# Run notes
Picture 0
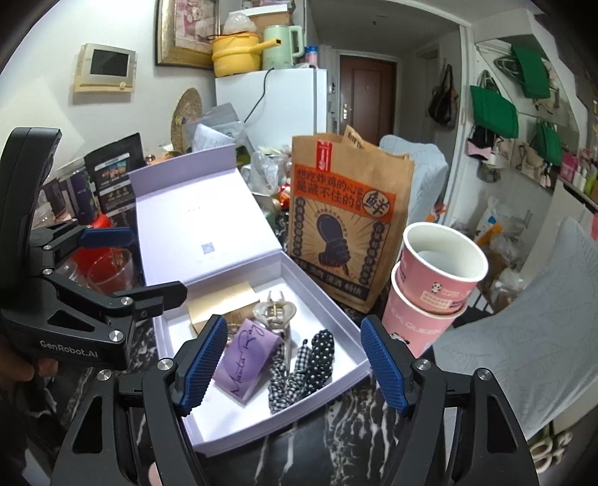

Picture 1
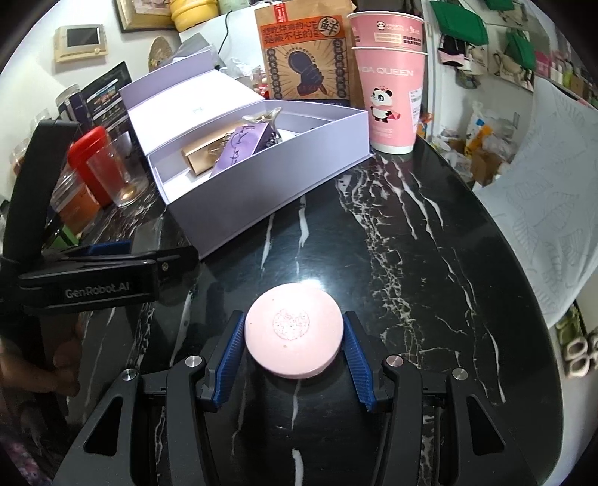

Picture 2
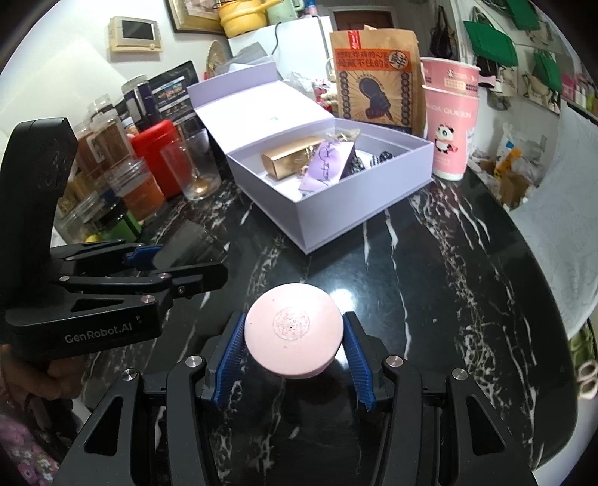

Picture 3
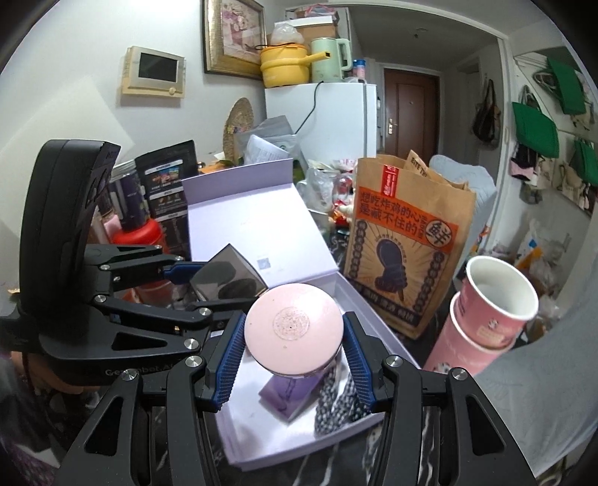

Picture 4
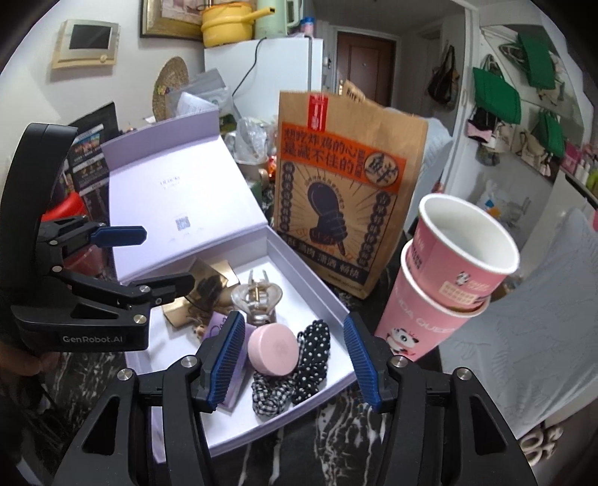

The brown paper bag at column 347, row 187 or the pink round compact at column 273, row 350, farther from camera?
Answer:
the brown paper bag
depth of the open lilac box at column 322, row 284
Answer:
about 9.6 inches
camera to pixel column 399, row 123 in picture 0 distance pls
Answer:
about 113.5 inches
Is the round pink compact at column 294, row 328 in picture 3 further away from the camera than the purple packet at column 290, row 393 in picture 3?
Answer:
no
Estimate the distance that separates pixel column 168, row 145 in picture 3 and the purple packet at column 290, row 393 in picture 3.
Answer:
about 28.0 inches
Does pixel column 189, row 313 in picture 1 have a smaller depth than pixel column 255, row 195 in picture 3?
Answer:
yes
